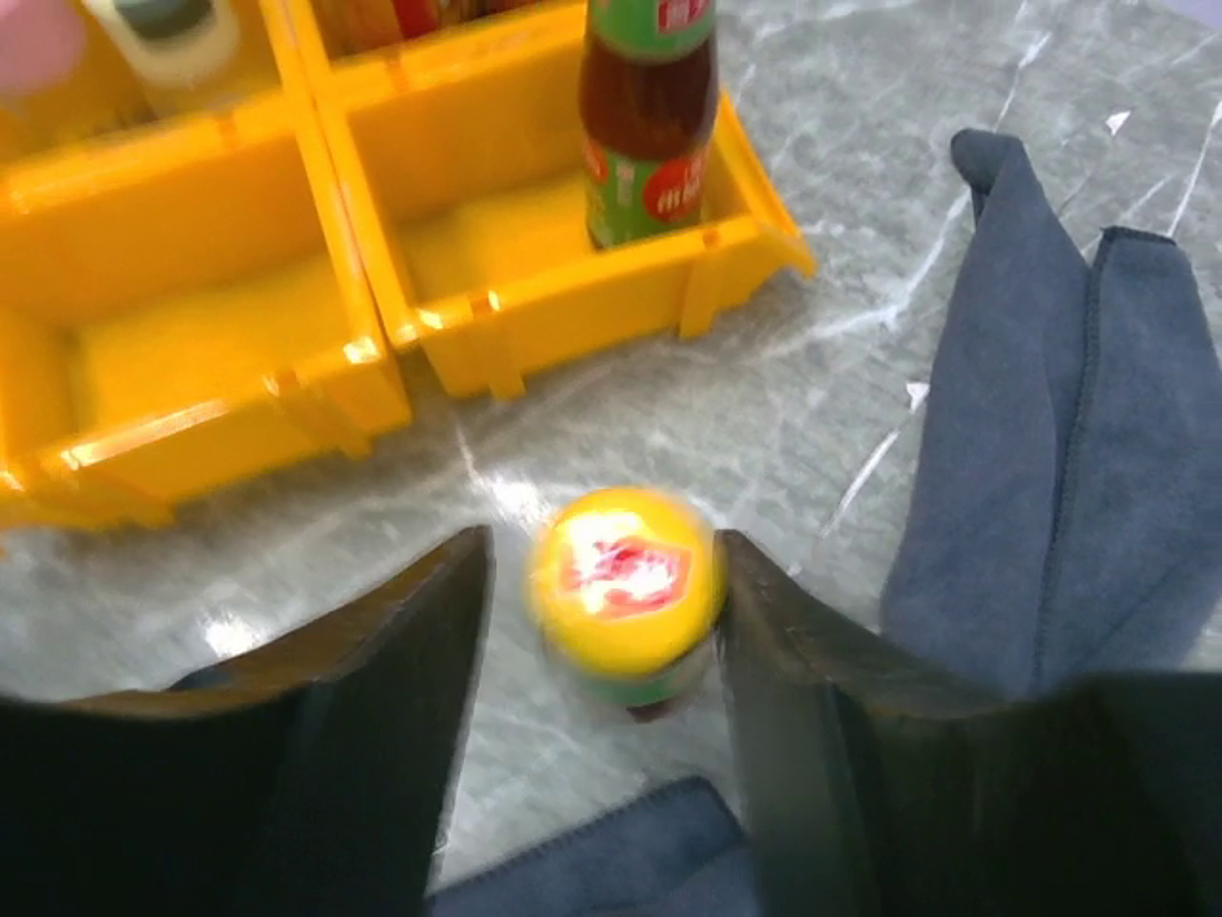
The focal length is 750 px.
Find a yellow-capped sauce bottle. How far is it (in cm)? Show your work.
Position in the image: (646, 96)
Opposite edges: (583, 124), (713, 124)
Size in pixels = 713 − 583 = 130 px
Actual size ≈ 4.8 cm
Distance from the camera = focal length × actual size / size in pixels = 750 × 4.8 / 130 = 27.7 cm
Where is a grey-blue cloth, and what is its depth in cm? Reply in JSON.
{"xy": [1058, 558], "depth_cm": 30.4}
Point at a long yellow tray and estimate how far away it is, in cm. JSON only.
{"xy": [214, 276], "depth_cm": 35.0}
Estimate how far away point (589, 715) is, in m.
0.298
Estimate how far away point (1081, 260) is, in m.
0.348
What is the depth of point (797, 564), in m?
0.316
